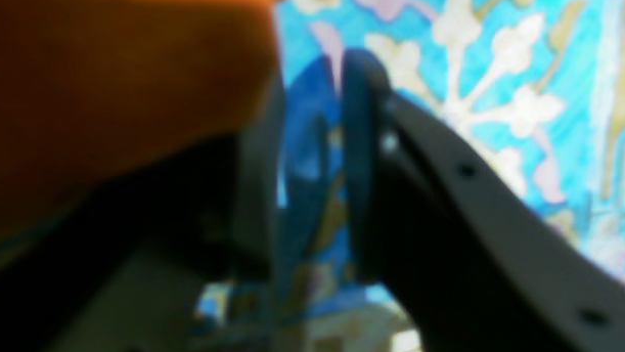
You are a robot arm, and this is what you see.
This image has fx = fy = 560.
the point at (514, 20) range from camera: 0.132 m.
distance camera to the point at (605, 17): 0.138 m.
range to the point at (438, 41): 0.130 m.
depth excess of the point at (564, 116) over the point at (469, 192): 0.068 m.
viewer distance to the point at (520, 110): 0.141 m.
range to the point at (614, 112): 0.148 m.
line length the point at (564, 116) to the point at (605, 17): 0.026 m.
